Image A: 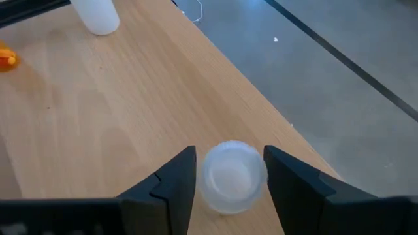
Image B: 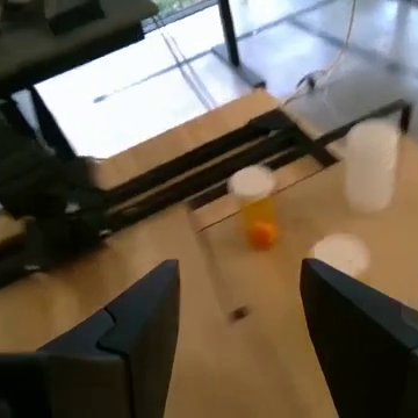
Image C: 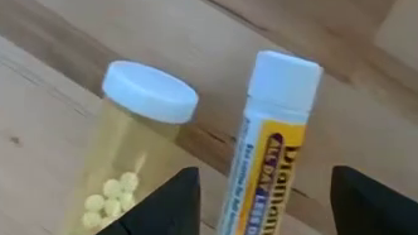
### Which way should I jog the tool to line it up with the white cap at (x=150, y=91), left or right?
Left

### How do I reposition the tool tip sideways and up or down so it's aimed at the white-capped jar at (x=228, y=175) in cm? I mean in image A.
0.3 cm left, 0.4 cm down

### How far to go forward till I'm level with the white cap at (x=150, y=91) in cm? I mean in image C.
~1.6 cm

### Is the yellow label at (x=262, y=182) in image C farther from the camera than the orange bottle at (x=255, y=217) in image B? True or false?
False

